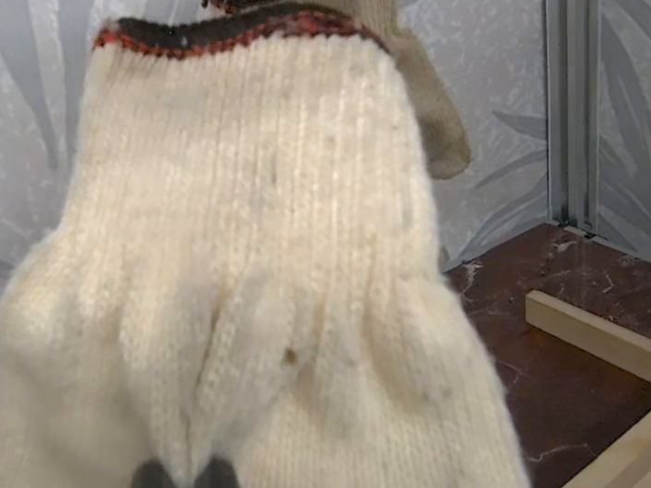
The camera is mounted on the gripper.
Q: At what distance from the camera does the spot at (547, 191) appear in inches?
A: 29.4
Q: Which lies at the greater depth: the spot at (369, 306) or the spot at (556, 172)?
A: spot at (556, 172)
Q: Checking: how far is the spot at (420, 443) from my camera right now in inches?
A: 4.0
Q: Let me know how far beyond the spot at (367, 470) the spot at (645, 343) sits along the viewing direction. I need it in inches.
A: 16.0
